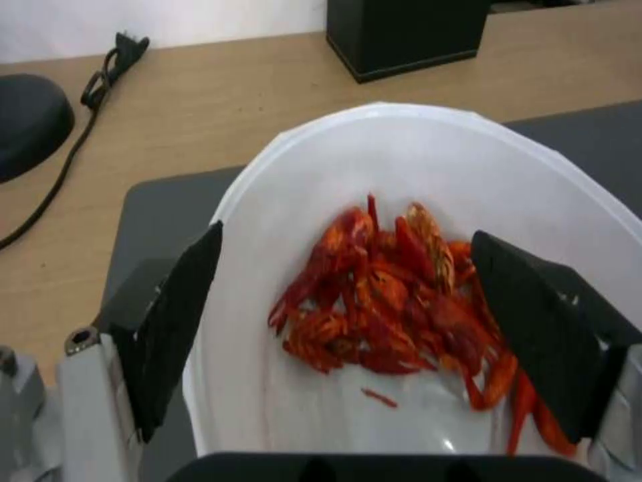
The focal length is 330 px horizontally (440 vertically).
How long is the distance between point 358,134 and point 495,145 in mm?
90

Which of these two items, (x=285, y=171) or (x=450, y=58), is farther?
(x=450, y=58)

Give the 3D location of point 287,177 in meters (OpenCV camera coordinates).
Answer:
(-0.023, -0.031, 0.208)

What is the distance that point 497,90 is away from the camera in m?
0.443

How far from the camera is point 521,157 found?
205mm

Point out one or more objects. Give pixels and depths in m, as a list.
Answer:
- red shells (394, 294): 0.212 m

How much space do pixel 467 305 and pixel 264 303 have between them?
13.4cm

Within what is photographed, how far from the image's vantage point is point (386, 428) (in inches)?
7.92

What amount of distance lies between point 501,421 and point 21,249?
1.334 feet

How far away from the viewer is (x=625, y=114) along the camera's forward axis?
1.340 ft

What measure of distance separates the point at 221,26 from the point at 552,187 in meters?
0.498

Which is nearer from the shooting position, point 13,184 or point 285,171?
point 285,171

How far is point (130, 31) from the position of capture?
0.489 m

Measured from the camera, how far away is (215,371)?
145mm

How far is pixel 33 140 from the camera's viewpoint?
0.349 meters

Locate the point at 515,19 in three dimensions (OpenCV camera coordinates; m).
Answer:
(0.345, -0.296, 0.578)

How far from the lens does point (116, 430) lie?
6.2 centimetres

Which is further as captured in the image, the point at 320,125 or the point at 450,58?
the point at 450,58
